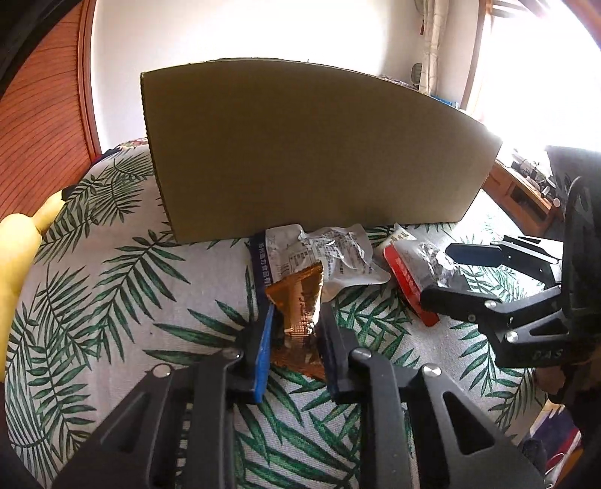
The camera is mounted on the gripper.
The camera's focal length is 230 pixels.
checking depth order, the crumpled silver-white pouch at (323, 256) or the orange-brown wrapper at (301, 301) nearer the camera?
The orange-brown wrapper, I think.

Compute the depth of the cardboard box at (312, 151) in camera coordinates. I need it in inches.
Estimated at 4.9 in.

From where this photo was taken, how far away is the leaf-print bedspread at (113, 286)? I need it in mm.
120 mm or so.

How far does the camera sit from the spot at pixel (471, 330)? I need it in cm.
Somewhere near 13.3 cm.

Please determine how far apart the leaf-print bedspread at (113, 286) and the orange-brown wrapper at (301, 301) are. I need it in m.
Estimated: 0.130 m.

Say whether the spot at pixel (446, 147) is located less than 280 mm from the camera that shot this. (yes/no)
Yes.

